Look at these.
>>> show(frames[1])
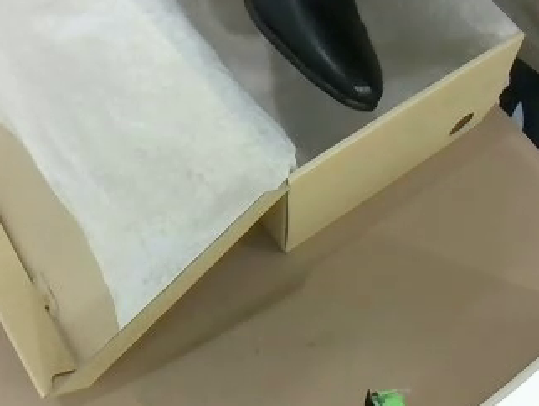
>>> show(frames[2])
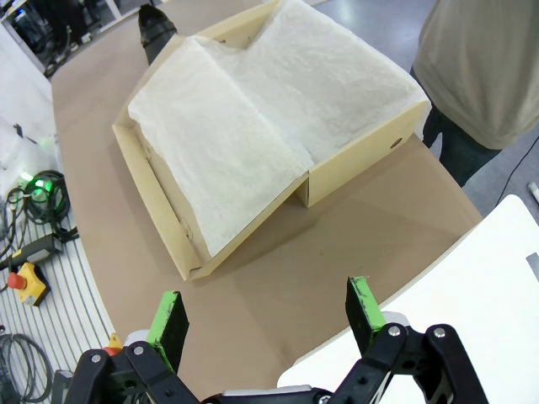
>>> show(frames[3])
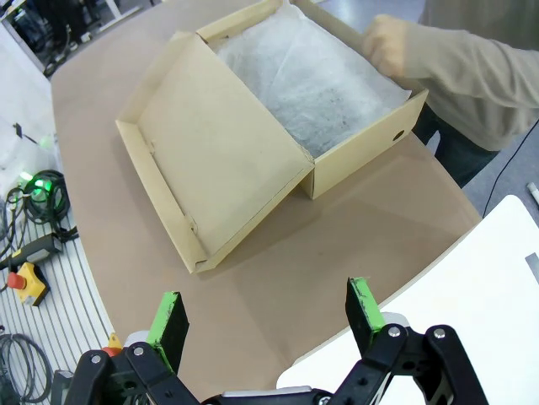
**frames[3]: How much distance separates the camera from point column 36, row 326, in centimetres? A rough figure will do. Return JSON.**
{"answer_cm": 56}

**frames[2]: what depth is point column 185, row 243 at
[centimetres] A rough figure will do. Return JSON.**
{"answer_cm": 45}

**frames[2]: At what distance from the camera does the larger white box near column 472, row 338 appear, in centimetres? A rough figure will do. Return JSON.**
{"answer_cm": 24}

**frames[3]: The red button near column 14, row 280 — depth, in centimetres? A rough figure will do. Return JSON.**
{"answer_cm": 50}

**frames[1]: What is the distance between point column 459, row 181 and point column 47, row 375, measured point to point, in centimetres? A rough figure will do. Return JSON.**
{"answer_cm": 35}

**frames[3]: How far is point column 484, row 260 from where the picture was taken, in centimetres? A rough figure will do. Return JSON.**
{"answer_cm": 26}

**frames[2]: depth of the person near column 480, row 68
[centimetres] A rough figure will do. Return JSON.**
{"answer_cm": 43}

